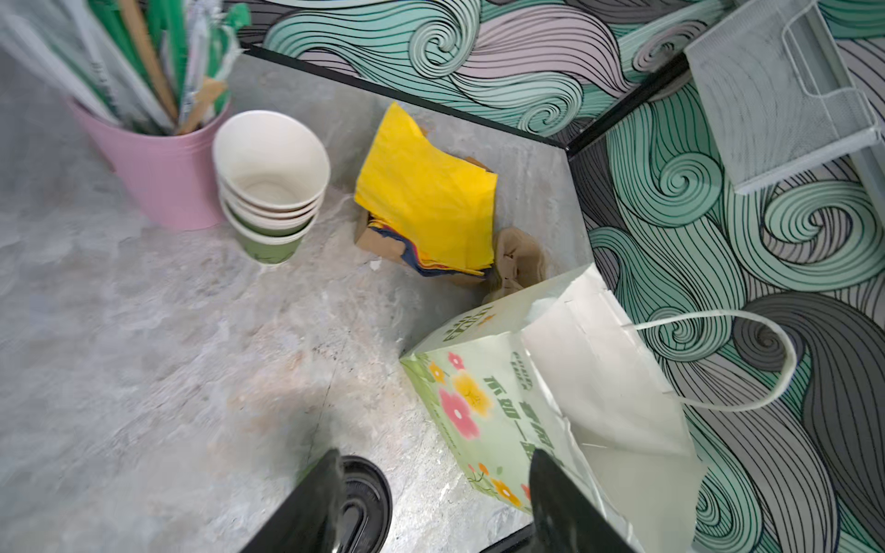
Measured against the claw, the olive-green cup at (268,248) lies left.
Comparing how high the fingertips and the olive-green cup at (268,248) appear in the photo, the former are lower.
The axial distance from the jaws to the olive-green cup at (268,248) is 10 in.
